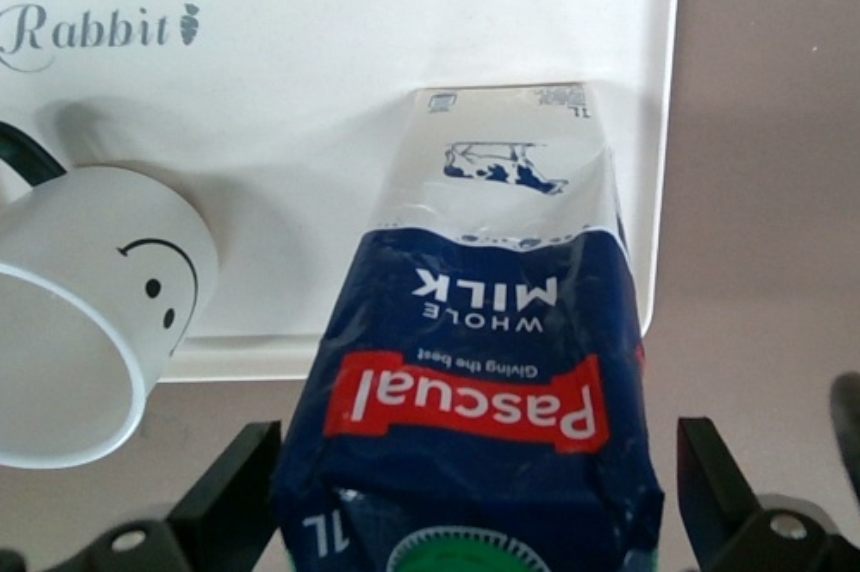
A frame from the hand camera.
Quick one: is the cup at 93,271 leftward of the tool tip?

Yes.

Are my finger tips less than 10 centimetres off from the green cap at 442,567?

Yes.

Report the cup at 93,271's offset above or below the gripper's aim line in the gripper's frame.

Up by 2.2 centimetres.

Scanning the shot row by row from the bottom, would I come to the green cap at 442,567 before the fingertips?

Yes.

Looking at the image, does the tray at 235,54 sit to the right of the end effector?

No.

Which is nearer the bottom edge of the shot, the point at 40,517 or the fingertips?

The point at 40,517.

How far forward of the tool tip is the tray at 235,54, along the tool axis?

12.3 centimetres.

